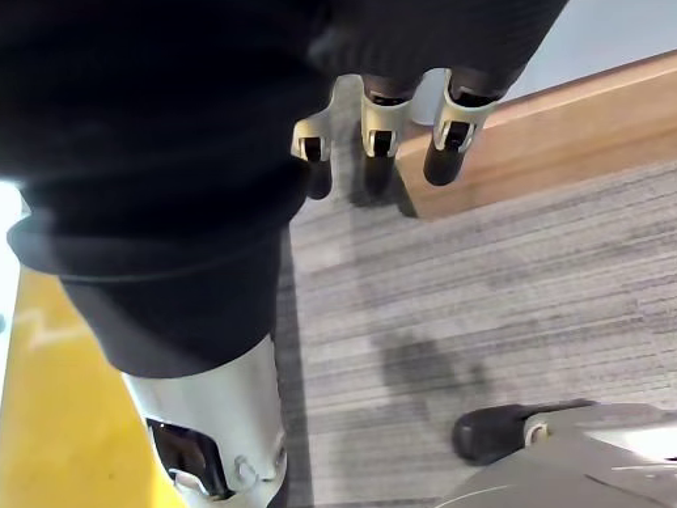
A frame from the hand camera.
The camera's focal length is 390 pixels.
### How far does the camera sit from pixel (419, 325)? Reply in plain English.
The distance from the camera to pixel (419, 325) comes out to 59.3 cm.

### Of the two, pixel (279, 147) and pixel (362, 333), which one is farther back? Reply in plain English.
Between pixel (362, 333) and pixel (279, 147), the one that lies farther from the camera is pixel (362, 333).

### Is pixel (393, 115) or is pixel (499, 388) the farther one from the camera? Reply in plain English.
In terms of distance to the camera, between pixel (393, 115) and pixel (499, 388) the larger belongs to pixel (499, 388).

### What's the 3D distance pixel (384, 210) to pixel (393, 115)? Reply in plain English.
The distance of pixel (384, 210) from pixel (393, 115) is about 51.9 cm.

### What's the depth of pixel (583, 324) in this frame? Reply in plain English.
The picture puts pixel (583, 324) at a depth of 53.4 cm.

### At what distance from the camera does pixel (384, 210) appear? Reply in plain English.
The picture puts pixel (384, 210) at a depth of 67.0 cm.

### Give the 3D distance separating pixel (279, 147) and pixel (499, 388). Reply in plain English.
The vector from pixel (279, 147) to pixel (499, 388) has a length of 56.4 cm.

